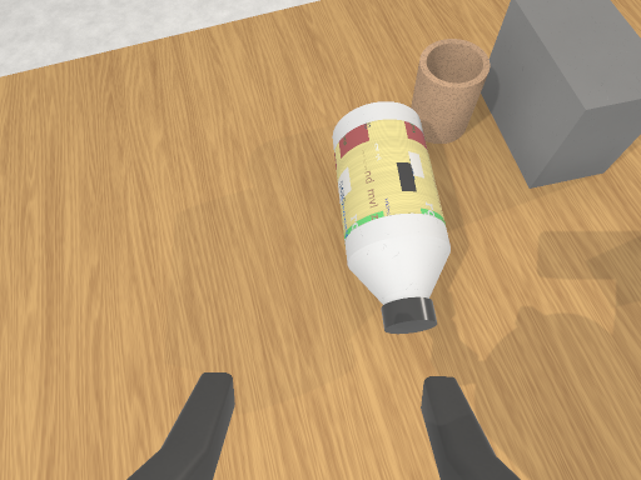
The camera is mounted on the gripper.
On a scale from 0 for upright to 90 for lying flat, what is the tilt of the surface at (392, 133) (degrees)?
82 deg.
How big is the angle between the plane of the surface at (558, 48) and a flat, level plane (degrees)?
0 deg.
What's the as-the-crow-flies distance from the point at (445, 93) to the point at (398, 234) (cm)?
11.9 cm.
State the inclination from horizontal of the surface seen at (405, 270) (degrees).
34 deg.
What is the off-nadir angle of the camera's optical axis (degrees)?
26 deg.
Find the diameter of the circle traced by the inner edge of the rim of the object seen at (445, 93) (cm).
3.8 cm.
